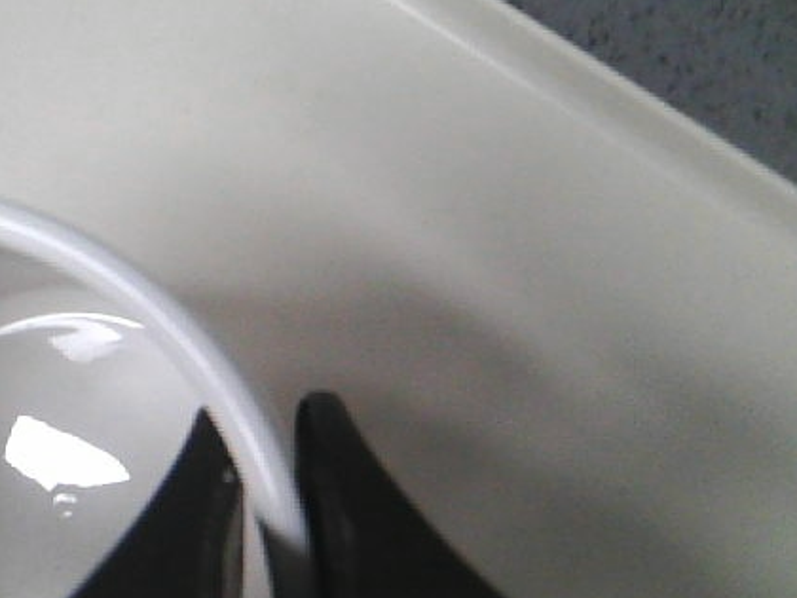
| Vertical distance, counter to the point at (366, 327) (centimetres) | 0.0 |
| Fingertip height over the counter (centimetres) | 9.0 |
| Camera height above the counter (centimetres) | 21.1 |
